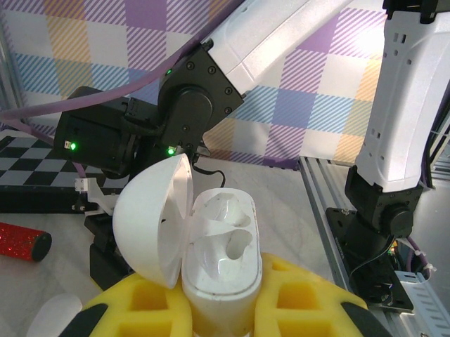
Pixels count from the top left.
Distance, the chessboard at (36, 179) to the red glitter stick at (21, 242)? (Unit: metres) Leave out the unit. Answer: 0.130
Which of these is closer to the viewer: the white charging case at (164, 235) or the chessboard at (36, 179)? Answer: white charging case
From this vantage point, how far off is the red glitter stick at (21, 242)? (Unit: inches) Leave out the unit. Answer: 13.5
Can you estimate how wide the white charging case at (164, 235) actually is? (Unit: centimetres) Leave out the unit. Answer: 4.1
